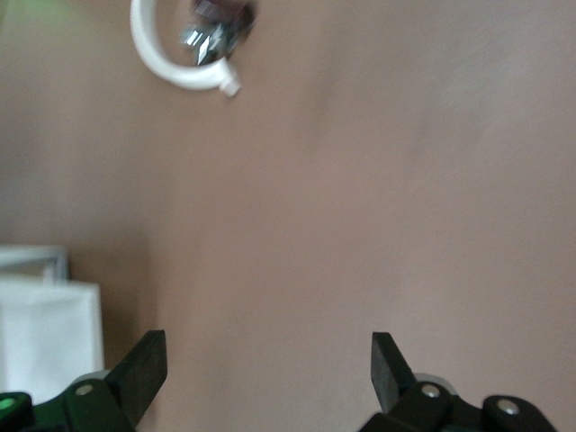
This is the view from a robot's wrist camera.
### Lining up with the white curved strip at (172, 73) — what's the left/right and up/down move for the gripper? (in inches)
4.7 to the left; 8.0 up

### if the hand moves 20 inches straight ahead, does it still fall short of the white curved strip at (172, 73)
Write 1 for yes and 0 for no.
0

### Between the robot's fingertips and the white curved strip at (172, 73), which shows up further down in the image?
the robot's fingertips

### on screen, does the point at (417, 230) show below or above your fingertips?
above

